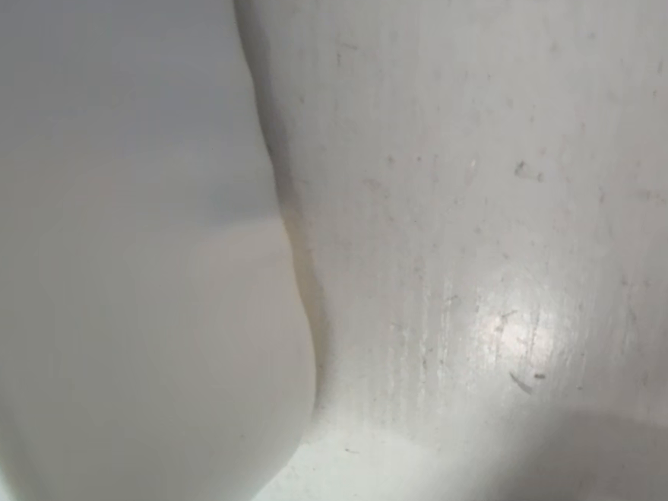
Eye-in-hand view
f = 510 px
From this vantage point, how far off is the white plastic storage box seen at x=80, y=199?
8.0 cm

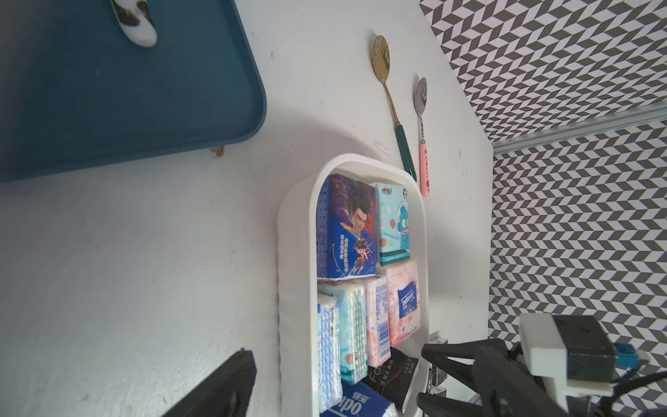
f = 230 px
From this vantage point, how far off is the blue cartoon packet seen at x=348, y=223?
19.8 cm

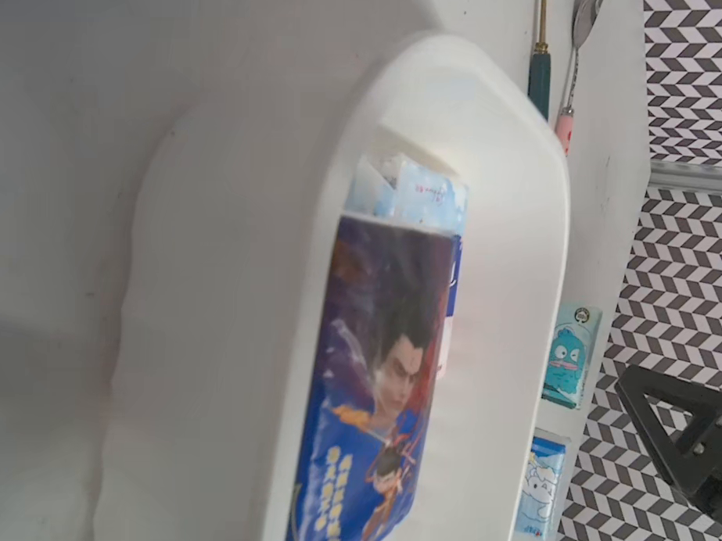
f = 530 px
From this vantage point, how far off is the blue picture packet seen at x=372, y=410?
14.6 cm

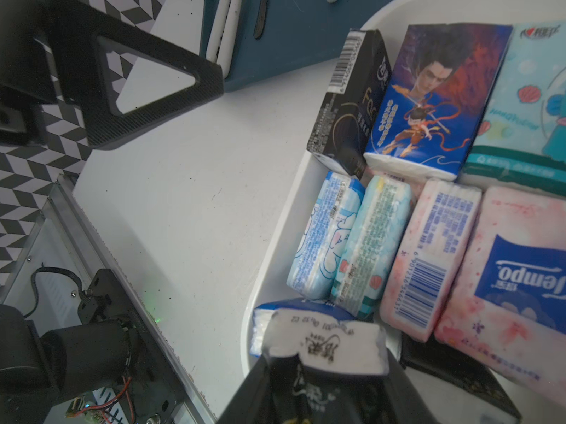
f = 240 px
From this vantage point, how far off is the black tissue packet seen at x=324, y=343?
6.6 cm

